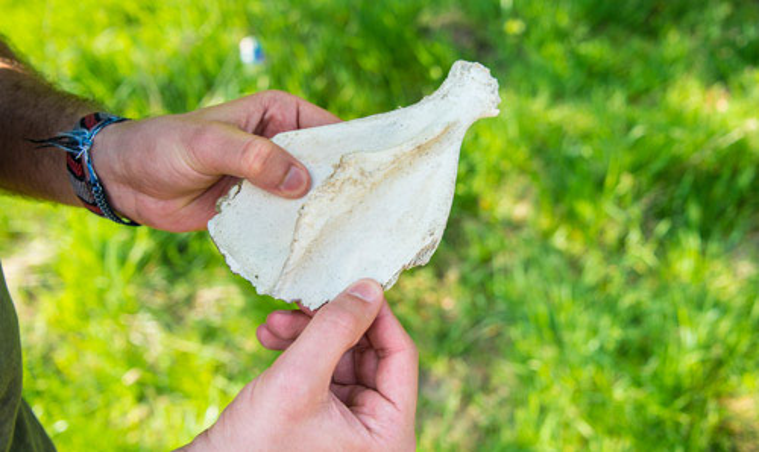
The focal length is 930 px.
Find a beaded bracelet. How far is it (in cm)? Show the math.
Position in the image: (85, 163)
Edge pixels: (79, 120), (100, 216)
Apparent span = sqrt((100 - 79)**2 + (216 - 120)**2) = 98 px
Real span ~ 5.7 cm
Depth = focal length * real span / apparent span = 930 * 5.7 / 98 = 54.1 cm
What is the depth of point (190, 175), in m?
0.52
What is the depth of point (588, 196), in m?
0.71
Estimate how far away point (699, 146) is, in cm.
72.7
